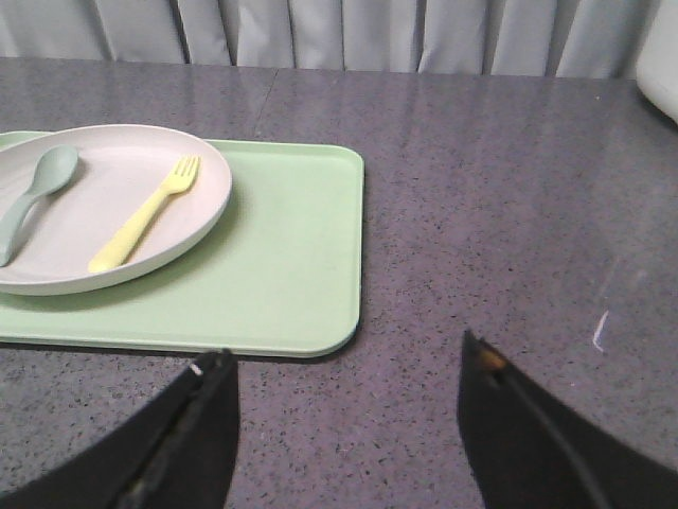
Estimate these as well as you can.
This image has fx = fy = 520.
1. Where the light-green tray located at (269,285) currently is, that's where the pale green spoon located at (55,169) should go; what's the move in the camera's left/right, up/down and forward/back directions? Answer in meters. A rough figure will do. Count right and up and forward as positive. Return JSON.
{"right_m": 0.20, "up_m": -0.10, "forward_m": -0.09}
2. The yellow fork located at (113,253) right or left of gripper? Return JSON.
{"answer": "left"}
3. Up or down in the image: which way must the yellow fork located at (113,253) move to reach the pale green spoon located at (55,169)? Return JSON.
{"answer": "up"}
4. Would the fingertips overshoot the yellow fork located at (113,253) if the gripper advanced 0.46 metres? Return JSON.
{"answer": true}
